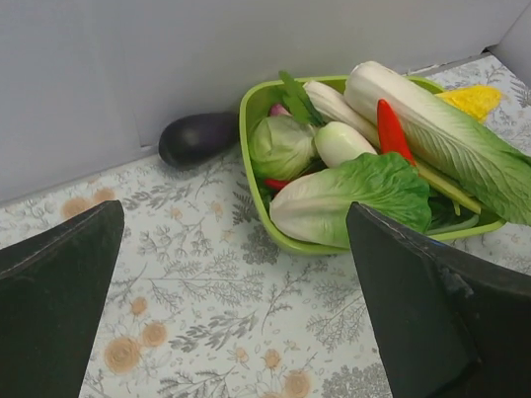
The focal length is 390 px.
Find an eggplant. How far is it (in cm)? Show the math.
Pixel: (194, 138)
Edge pixels: (193, 115), (206, 161)
Size in the image = √((206 − 193)² + (161 − 115)²) = 48 px
Real size ≈ 6.8 cm
Distance = focal length × real size / size in the image = 390 × 6.8 / 48 = 55.2 cm
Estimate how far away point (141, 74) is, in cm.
48.2
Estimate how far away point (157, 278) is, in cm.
49.6
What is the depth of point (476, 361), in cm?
7.0
